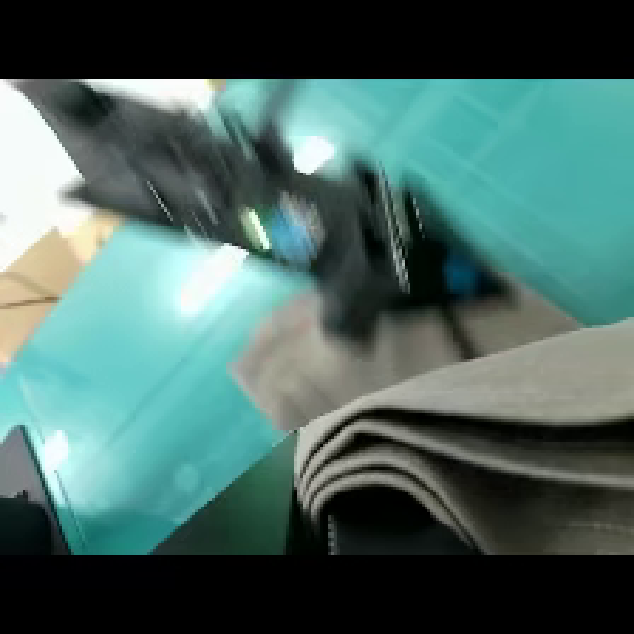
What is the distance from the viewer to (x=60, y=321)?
739 millimetres

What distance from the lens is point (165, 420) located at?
59.2cm

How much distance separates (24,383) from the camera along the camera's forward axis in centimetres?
74.8

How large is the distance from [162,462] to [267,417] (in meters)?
0.12

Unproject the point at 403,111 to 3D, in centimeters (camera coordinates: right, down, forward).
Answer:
(10.4, -19.5, 52.6)

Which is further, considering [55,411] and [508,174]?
[55,411]

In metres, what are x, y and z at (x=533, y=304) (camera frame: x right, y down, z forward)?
(0.166, -0.031, 0.417)

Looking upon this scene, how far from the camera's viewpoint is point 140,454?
600 mm

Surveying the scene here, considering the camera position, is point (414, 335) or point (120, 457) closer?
point (414, 335)

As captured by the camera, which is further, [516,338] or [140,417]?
[140,417]

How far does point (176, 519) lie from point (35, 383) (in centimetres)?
28.4

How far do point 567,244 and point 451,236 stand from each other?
75 mm

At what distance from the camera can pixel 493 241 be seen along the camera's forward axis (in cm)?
44.7

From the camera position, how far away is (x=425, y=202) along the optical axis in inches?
18.55

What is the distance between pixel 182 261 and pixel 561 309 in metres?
0.36

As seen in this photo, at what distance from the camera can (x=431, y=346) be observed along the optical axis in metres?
0.44

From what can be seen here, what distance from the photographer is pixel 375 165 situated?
52.6 cm

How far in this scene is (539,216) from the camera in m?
0.43

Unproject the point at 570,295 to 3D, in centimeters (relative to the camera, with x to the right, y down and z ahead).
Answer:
(18.4, -3.5, 40.6)

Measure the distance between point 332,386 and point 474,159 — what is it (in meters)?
0.20

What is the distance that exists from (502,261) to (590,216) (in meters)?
0.06
